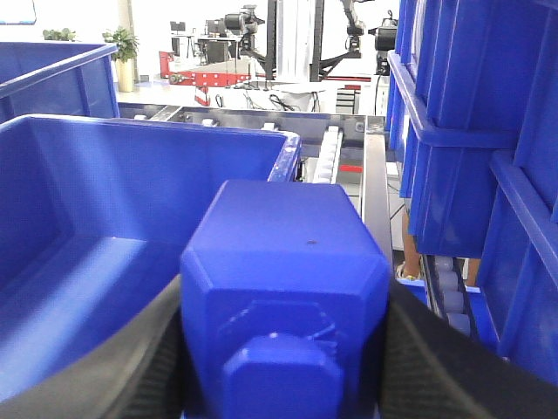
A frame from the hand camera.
The spot located at (284,297) is how far from the camera?

8.0 cm

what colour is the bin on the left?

dark blue

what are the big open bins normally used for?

they're normally used for storing and carrying things.

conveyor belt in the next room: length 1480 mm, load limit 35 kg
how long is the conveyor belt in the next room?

the conveyor belt in the next room is 1480 mm long.

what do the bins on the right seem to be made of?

they seem to be made of hard plastic.

